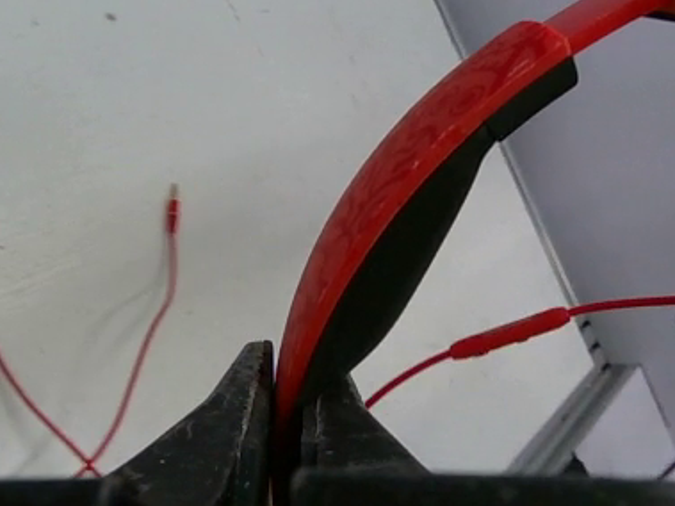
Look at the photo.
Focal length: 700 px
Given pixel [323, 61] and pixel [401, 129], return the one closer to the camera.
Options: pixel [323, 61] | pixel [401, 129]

pixel [401, 129]

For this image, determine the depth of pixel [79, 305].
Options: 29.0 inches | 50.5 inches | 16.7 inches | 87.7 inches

16.7 inches

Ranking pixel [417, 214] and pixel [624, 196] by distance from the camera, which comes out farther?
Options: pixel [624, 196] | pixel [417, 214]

pixel [624, 196]

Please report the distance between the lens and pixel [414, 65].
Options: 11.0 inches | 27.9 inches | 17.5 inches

27.9 inches

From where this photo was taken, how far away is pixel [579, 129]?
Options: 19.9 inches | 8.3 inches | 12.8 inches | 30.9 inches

30.9 inches

